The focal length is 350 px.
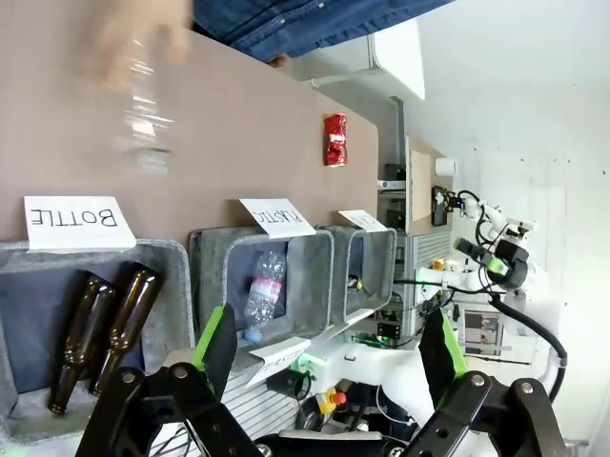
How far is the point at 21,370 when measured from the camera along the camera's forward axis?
30.4 centimetres

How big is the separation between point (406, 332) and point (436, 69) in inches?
93.99

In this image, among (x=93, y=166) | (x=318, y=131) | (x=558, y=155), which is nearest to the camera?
(x=93, y=166)

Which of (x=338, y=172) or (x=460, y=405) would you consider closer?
(x=460, y=405)

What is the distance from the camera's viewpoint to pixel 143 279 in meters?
0.415

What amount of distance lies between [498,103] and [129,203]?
3509 mm

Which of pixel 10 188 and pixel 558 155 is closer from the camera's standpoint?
pixel 10 188

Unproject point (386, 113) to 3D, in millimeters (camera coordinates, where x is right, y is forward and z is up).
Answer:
(821, 3272, 1206)

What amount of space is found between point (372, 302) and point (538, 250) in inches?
107.54

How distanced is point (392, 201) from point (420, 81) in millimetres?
1159

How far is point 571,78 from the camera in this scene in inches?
89.62

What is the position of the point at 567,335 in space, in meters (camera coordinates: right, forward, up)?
(2.599, 2.609, -1.010)

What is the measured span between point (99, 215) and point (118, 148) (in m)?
0.114

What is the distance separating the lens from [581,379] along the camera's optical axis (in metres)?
2.471

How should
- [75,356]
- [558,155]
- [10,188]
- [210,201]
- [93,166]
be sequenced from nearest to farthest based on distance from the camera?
[10,188]
[75,356]
[93,166]
[210,201]
[558,155]

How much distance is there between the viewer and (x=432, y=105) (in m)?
3.314

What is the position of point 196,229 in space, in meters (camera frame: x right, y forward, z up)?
(-0.177, 0.550, 0.006)

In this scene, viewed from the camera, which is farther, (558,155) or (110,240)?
(558,155)

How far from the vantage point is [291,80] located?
2.379 feet

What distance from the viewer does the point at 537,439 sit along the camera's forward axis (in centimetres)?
6.7

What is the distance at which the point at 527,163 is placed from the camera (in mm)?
2802

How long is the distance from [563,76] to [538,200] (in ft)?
4.056

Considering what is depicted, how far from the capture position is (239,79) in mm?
601
